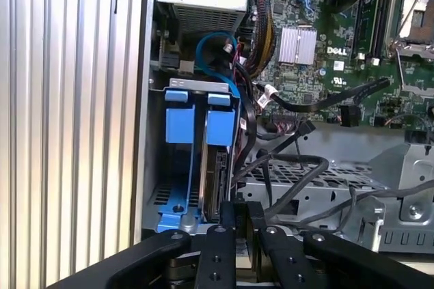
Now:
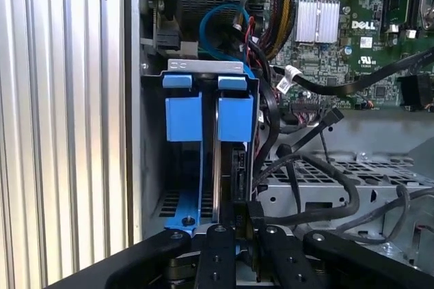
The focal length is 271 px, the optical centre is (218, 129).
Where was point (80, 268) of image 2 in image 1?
[77, 250]
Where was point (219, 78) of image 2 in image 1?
[209, 95]
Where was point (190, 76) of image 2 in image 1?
[186, 93]
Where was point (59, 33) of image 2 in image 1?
[72, 40]
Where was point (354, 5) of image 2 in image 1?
[330, 34]
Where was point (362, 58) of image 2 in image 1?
[335, 79]
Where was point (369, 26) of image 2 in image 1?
[341, 52]
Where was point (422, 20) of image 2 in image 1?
[386, 50]
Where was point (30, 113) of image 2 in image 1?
[41, 109]
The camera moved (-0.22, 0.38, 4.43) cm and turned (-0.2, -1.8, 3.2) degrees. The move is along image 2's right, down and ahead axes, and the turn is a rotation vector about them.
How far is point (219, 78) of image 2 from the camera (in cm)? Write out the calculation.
Same point in image 1: (209, 95)
Lens distortion: small
Corrected for the turn = (209, 95) rotated by (0.2, 1.8, -3.2) degrees = (216, 94)
Parallax in y = 94 - 78 = 16 px
Pixels from centre = 94 - 129 = -35 px
Depth = (focal length * move down - pixels from centre * move ahead) / parallax = (271 * 0.38 - (-35) * 4.43) / 16 = (102.98 - (-155.05)) / 16 = 258.03 / 16 = 16.1 cm
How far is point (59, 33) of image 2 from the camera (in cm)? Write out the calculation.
Same point in image 1: (72, 40)
Lens distortion: small
Corrected for the turn = (72, 40) rotated by (0.2, 1.8, -3.2) degrees = (78, 48)
Parallax in x = 78 - 59 = 19 px
Pixels from centre = 78 - 218 = -140 px
Depth = (focal length * move right - pixels from centre * move ahead) / parallax = (271 * (-0.22) - (-140) * 4.43) / 19 = (-59.62 - (-620.2)) / 19 = 560.58 / 19 = 29.5 cm
